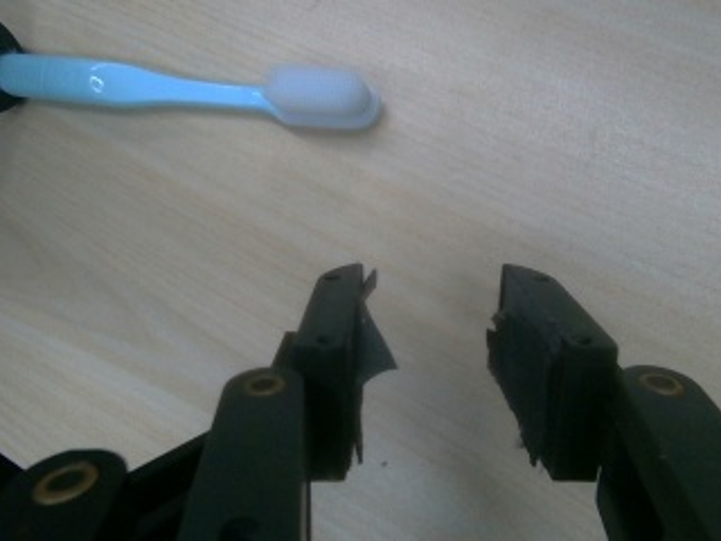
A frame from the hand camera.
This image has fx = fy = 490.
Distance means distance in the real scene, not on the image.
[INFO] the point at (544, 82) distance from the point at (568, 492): 11 cm
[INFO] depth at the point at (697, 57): 11 cm
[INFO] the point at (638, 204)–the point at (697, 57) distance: 4 cm
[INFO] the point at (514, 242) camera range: 13 cm
